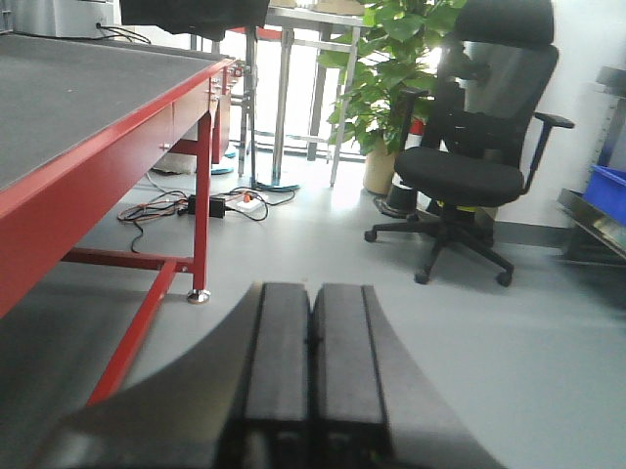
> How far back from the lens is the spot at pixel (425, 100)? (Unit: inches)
95 inches
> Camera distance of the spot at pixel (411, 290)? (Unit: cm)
188 centimetres
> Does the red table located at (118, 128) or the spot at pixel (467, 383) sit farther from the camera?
The spot at pixel (467, 383)
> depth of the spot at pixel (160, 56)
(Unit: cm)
157 centimetres
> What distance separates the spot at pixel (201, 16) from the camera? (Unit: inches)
65 inches
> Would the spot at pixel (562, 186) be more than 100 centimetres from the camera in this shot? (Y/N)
Y
